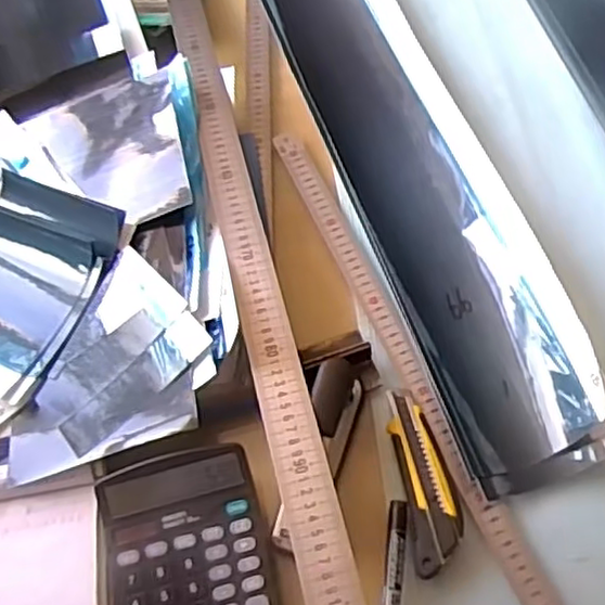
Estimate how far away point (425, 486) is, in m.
0.57
